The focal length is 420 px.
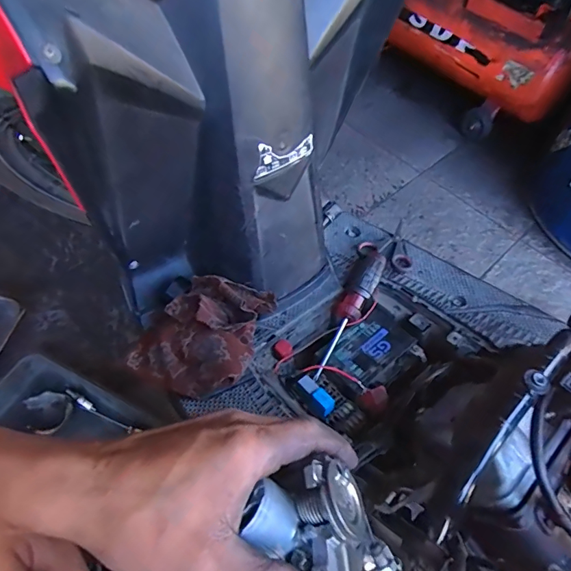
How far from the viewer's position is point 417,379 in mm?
477

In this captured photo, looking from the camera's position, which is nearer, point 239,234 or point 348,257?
point 239,234

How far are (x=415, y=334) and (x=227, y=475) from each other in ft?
1.25

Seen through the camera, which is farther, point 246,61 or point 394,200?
point 394,200

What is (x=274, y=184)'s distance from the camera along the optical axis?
0.42 metres

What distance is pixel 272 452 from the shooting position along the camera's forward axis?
0.22m

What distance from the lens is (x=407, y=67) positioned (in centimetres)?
133.1

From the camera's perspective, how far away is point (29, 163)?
2.476ft

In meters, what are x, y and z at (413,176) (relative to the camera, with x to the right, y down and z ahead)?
(0.339, -0.288, 1.105)

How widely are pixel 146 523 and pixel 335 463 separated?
10.4 cm

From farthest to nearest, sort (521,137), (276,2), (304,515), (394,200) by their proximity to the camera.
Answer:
(521,137) > (394,200) > (276,2) > (304,515)

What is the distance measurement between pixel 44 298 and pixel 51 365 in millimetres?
168

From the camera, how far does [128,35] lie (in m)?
0.30

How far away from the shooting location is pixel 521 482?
0.31 metres

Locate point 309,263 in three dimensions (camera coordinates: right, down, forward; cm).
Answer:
(3.1, -2.7, 52.5)

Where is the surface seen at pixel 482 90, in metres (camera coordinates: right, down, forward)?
(0.518, -0.515, 1.100)

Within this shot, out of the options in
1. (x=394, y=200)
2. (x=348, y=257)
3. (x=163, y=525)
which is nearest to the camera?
(x=163, y=525)

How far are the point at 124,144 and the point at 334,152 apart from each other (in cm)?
86.1

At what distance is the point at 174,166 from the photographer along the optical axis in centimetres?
40.2

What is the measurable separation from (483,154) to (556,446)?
1039mm

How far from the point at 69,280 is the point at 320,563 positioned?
83.4 centimetres

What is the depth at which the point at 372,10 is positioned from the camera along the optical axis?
42.6cm

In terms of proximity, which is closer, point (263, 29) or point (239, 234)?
point (263, 29)
